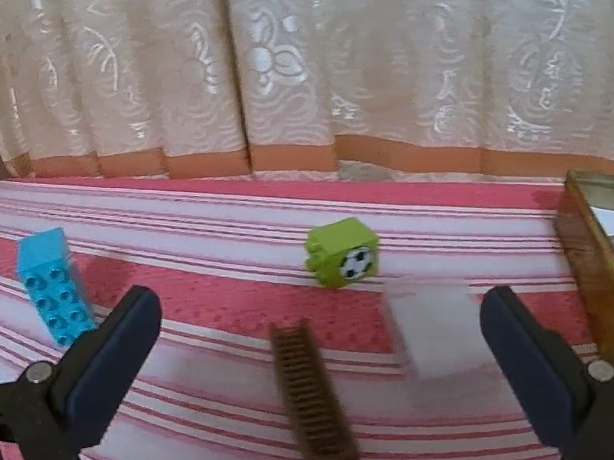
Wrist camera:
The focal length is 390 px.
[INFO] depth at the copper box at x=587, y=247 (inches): 8.8
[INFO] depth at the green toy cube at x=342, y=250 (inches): 9.5
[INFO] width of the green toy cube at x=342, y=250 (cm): 5.1
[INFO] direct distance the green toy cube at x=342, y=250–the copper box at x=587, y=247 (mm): 177
